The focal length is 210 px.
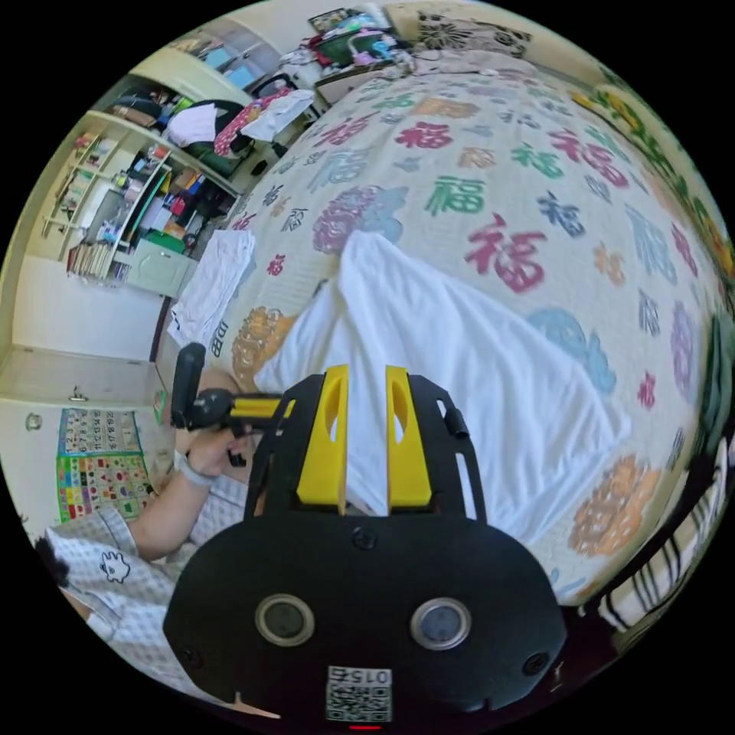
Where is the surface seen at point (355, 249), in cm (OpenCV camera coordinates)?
(-2.1, -19.8, 31.6)

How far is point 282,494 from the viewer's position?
5.8 centimetres

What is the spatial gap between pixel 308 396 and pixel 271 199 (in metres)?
0.643

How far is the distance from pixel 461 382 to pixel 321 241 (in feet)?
1.115

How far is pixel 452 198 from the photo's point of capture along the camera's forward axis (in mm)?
261

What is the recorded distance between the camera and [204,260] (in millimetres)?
472

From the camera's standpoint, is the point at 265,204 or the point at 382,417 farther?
the point at 265,204

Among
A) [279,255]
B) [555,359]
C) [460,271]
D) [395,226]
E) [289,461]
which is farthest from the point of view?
[279,255]

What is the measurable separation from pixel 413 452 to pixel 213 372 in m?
0.491

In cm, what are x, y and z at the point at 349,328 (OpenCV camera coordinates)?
(-2.8, -6.4, 30.6)

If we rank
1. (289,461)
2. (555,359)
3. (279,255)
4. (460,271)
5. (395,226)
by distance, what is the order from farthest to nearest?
1. (279,255)
2. (395,226)
3. (460,271)
4. (555,359)
5. (289,461)

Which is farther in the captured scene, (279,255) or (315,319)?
(279,255)

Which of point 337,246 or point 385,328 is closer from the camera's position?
point 385,328

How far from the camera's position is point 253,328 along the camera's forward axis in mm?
397

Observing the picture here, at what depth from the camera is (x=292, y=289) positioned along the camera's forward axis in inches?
14.42

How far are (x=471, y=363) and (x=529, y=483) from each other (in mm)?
166

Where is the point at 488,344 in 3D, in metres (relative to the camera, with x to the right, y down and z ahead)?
(0.142, -0.032, 0.229)

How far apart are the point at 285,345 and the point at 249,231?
0.368 m

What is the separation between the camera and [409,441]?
0.247 ft

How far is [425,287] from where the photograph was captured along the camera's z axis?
0.267 m

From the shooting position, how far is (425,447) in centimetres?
7.3

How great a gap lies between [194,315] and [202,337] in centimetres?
7.6

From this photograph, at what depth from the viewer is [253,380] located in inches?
15.22
